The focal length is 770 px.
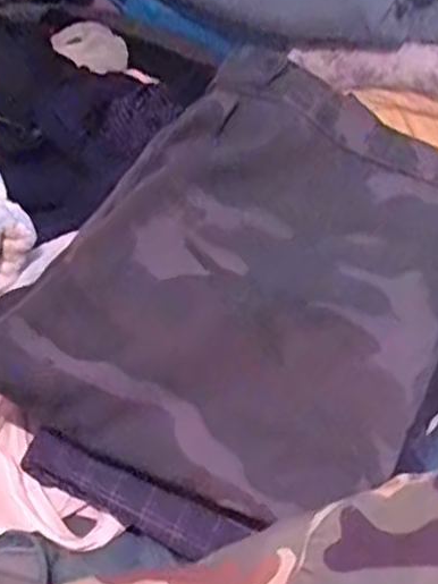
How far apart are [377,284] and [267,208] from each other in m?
0.10

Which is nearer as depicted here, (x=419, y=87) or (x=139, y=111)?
(x=139, y=111)

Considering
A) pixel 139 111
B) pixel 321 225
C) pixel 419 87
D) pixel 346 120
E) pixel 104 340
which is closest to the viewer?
pixel 104 340

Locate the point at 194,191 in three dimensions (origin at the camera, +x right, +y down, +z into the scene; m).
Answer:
(-0.018, -0.071, 0.556)

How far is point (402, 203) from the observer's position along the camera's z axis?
1.941 feet

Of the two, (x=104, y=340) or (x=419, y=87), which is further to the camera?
(x=419, y=87)

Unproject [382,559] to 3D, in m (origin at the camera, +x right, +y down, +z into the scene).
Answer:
(0.091, 0.150, 0.428)

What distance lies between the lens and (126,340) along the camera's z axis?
1.628 ft

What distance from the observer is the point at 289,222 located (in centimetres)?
55.8

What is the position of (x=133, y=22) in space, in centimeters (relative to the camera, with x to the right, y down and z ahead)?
(-13.8, -42.2, 124.2)

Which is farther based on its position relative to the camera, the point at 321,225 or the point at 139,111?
the point at 139,111

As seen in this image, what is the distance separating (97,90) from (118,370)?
0.41 metres

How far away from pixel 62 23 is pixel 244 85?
0.59 meters

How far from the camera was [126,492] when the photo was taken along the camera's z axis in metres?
0.51

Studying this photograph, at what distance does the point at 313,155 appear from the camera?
1.961ft

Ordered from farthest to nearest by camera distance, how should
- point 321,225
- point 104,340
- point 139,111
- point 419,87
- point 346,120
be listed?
point 419,87, point 139,111, point 346,120, point 321,225, point 104,340

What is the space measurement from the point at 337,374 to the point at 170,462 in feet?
0.40

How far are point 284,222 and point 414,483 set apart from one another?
0.682 ft

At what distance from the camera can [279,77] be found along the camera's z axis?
24.32 inches

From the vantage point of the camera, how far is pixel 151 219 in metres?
0.54

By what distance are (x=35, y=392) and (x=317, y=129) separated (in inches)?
11.61

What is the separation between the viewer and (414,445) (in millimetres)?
570

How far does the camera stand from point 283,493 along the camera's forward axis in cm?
48.1
